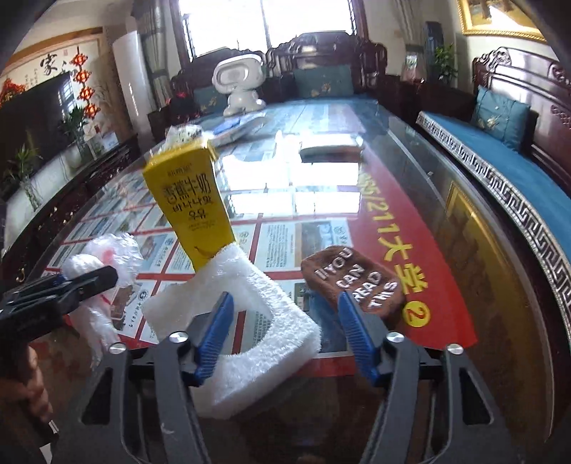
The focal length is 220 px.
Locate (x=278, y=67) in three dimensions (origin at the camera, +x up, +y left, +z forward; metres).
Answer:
(1.641, 0.059, 1.608)

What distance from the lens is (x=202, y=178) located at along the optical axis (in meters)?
0.135

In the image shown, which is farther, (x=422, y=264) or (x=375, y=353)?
(x=422, y=264)

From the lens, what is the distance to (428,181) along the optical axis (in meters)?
0.279

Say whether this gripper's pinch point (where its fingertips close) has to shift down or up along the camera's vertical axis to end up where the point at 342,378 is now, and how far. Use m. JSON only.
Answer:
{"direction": "down", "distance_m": 0.056}

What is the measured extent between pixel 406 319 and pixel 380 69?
2.166 m

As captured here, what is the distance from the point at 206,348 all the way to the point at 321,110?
85.7cm

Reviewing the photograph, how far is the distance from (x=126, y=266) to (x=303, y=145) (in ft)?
1.176

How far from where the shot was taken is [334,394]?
11.4cm

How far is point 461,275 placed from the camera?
0.514ft

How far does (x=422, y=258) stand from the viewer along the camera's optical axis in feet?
0.595

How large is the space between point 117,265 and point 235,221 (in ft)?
0.502

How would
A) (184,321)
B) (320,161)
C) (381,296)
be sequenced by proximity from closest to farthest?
(184,321) → (381,296) → (320,161)

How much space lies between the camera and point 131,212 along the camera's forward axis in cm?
34.3

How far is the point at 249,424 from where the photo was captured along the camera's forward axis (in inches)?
4.11

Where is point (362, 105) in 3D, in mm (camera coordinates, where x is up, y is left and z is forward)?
(597, -344, 794)

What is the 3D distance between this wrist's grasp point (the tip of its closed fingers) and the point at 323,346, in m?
0.049

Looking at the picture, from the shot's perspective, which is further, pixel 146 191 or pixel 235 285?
pixel 146 191

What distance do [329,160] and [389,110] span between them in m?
1.357

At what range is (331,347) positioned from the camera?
140mm

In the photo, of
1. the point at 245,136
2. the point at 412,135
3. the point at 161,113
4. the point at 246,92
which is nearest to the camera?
the point at 412,135

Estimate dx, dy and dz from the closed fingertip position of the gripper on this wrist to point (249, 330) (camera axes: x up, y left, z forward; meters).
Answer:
(-0.034, 0.028, 0.030)

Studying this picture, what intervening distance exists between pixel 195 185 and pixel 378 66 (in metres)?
2.157

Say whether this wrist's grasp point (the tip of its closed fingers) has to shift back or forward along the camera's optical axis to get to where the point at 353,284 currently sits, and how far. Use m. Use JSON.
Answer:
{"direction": "forward", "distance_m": 0.031}

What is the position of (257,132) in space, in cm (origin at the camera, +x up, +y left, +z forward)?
(30.8, 7.8, 57.2)

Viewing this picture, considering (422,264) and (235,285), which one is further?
(422,264)

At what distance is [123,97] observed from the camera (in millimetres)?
1599
